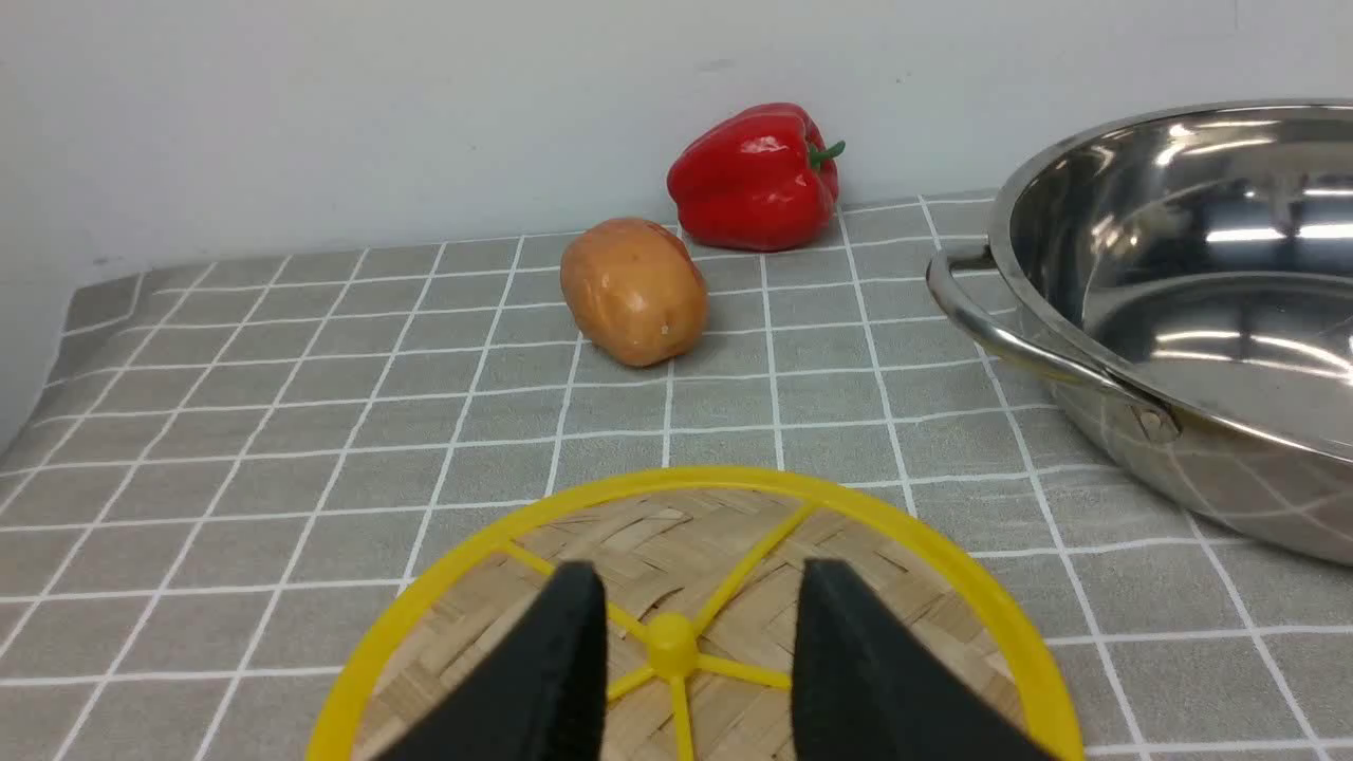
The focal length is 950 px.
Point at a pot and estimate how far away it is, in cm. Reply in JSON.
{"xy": [1194, 318], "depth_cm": 42.6}
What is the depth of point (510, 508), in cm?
37.3
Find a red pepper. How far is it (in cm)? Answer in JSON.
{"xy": [756, 177], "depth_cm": 49.2}
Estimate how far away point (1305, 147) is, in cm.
42.9
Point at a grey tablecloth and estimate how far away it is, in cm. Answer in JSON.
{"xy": [264, 423], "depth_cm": 44.3}
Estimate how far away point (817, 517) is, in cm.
32.5
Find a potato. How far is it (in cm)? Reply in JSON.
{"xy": [633, 290], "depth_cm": 41.7}
